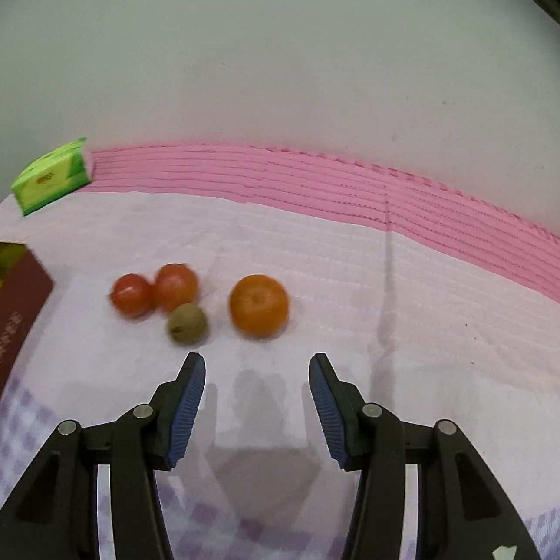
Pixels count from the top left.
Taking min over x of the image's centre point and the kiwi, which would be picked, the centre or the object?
The object

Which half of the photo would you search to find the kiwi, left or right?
Left

